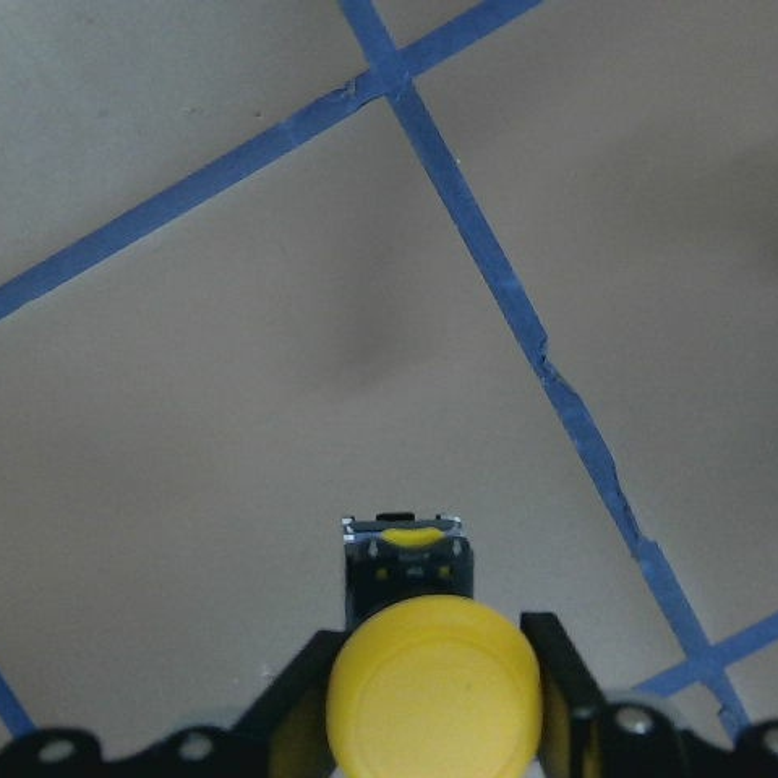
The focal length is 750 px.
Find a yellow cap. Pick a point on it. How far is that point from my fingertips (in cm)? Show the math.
Where the fingertips would meet: pixel (429, 665), depth ~ 16.0 cm
Yellow cap: pixel (436, 689), depth ~ 12.9 cm
Ahead = object depth - fingertip depth = 12.9 - 16.0 = -3.1 cm
Right of the fingertips ~ -0.1 cm
Down from the fingertips ~ -0.8 cm
Straight-line distance = sqrt(ahead**2 + right**2 + down**2) = sqrt((-3.1)**2 + (-0.1)**2 + (-0.8)**2) = 3.2 cm
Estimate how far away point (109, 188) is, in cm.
25.8
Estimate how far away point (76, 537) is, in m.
0.276
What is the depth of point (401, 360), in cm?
26.3
